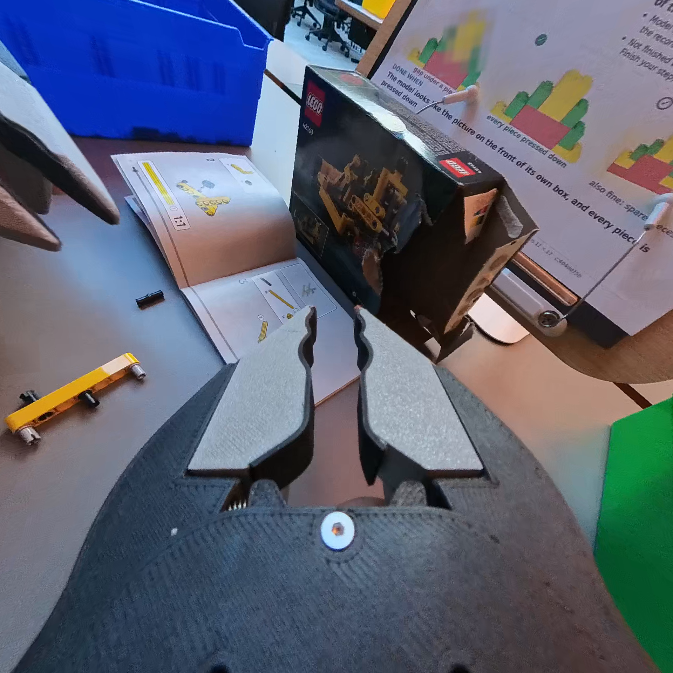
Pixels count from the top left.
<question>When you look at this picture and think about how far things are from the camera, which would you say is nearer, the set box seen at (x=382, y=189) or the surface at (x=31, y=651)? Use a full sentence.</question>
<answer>For the set box seen at (x=382, y=189) versus the surface at (x=31, y=651), closer to the camera is the surface at (x=31, y=651).</answer>
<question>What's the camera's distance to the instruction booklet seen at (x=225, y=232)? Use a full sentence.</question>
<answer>The camera sees the instruction booklet seen at (x=225, y=232) at a depth of 20.6 centimetres.</answer>
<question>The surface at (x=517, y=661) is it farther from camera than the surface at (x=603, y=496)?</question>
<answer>No.</answer>
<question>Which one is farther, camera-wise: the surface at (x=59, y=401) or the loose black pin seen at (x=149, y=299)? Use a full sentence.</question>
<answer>Ranking the surface at (x=59, y=401) and the loose black pin seen at (x=149, y=299) by depth, the farther comes out as the loose black pin seen at (x=149, y=299).</answer>
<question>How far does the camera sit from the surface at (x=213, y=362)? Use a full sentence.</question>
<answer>The surface at (x=213, y=362) lies at roughly 17.8 centimetres from the camera.</answer>
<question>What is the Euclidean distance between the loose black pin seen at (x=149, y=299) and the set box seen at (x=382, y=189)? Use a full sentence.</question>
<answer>The vector from the loose black pin seen at (x=149, y=299) to the set box seen at (x=382, y=189) has a length of 16.5 centimetres.</answer>
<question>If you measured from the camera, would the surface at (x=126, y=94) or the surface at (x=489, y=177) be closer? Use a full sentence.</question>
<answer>Depth-wise, of the surface at (x=126, y=94) and the surface at (x=489, y=177), the nearer is the surface at (x=489, y=177).</answer>
